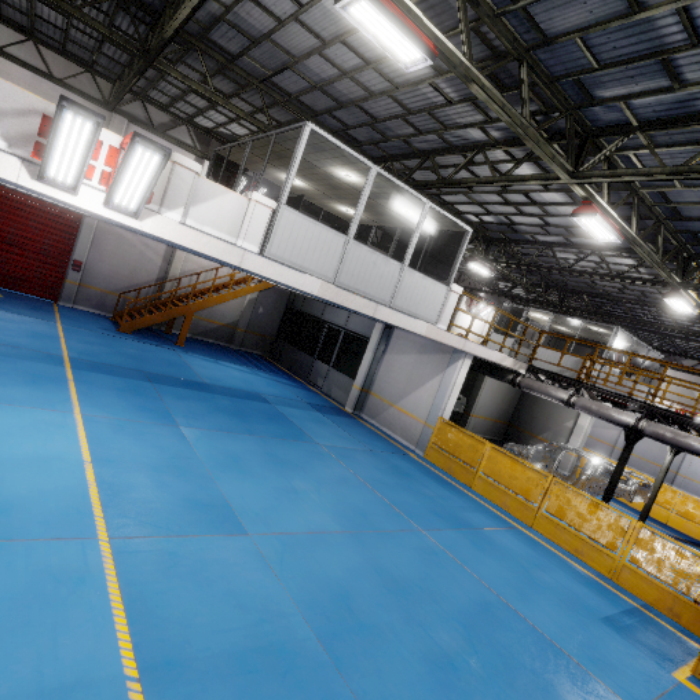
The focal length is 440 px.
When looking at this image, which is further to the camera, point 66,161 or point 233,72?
point 233,72

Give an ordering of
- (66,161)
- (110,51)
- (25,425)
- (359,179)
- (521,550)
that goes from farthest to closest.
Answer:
(110,51) → (359,179) → (521,550) → (25,425) → (66,161)

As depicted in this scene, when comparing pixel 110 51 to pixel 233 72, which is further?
pixel 110 51

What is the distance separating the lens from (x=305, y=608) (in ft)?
17.9

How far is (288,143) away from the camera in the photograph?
10.9 metres

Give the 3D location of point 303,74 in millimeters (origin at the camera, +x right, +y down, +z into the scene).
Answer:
(-1277, -7266, 11589)

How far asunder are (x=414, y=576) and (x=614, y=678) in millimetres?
3013

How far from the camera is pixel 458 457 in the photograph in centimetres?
1405

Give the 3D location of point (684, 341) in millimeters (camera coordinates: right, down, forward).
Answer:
(20762, -503, 28931)

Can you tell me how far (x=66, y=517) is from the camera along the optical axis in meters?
5.36

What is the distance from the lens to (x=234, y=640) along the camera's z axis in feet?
15.0

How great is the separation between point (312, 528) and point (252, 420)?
515cm

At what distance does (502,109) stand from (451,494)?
9214mm

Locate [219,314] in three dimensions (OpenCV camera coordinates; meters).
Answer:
(-6.66, -1.80, 21.84)

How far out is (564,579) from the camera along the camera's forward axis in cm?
940

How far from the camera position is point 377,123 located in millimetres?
12814

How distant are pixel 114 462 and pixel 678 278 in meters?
16.5

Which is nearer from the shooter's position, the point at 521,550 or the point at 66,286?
the point at 521,550

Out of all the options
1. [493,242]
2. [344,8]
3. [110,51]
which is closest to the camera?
[344,8]

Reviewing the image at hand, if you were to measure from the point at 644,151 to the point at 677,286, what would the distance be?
6.60 m

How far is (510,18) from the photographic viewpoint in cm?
757

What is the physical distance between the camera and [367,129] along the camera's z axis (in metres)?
13.7

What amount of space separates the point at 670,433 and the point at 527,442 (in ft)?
37.1
